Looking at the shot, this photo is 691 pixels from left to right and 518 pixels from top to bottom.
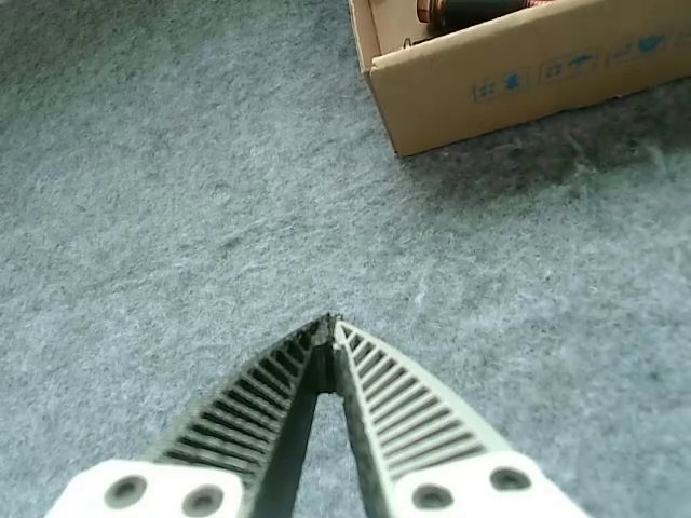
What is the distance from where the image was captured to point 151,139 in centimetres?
26.4

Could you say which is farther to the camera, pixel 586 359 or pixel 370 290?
pixel 370 290

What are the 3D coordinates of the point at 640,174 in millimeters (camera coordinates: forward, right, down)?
(173, 105, -30)

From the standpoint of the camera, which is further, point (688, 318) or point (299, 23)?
point (299, 23)

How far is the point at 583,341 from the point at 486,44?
3.93 inches

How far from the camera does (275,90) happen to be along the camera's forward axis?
249 millimetres

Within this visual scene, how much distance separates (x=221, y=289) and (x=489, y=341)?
0.367ft

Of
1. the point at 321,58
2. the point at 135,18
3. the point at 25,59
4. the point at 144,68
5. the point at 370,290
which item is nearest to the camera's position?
the point at 370,290

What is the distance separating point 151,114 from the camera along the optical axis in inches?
10.74

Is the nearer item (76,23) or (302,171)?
(302,171)

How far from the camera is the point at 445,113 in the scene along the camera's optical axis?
18.3cm

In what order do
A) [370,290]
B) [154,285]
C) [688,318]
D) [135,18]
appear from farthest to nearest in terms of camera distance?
[135,18] > [154,285] > [370,290] > [688,318]

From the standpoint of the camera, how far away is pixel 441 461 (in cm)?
8.2

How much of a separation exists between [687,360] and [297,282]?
0.134 m

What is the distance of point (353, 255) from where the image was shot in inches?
7.70

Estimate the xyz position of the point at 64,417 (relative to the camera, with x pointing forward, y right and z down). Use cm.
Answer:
(20.7, -12.0, 6.7)

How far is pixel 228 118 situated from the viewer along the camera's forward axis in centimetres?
25.2

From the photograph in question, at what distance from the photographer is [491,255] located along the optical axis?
178 mm

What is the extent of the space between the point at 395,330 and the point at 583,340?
6.2 cm

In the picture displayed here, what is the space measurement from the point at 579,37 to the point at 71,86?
294mm

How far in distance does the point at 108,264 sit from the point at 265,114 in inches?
4.16

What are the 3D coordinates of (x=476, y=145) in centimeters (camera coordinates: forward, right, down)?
(19.9, 5.3, -4.7)

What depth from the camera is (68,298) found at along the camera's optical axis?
0.235 metres
